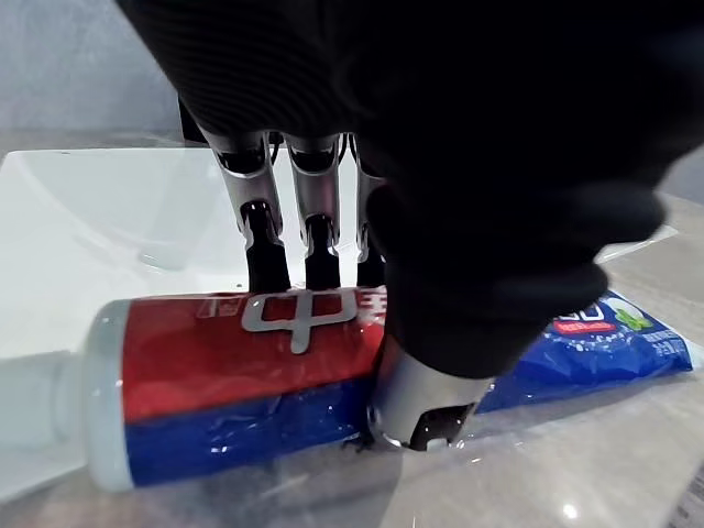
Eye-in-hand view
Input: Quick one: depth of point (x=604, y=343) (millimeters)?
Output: 157 mm.
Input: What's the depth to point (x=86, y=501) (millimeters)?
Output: 86 mm.
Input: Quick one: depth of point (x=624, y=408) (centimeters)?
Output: 14.4 cm.
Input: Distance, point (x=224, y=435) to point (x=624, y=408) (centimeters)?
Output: 16.0 cm.
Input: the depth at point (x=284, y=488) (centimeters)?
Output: 9.5 cm.
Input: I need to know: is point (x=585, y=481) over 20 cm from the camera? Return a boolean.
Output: False
